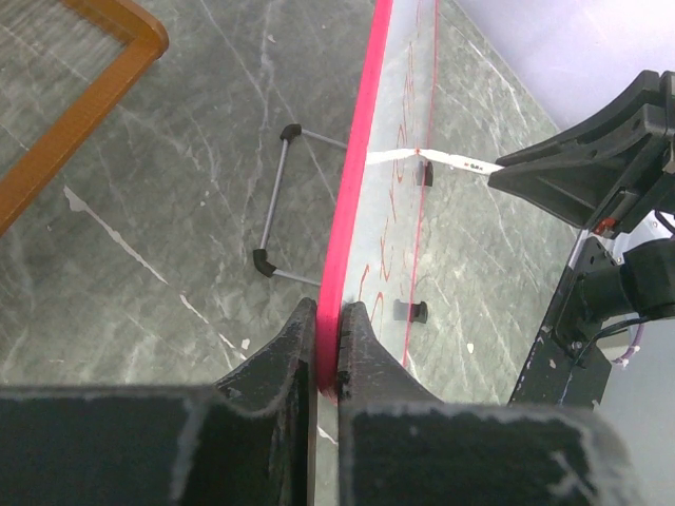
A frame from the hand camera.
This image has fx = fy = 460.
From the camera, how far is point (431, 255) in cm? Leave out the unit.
49.1
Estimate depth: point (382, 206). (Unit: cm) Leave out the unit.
18.3
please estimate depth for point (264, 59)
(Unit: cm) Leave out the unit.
45.9
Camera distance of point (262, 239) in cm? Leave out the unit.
39.8
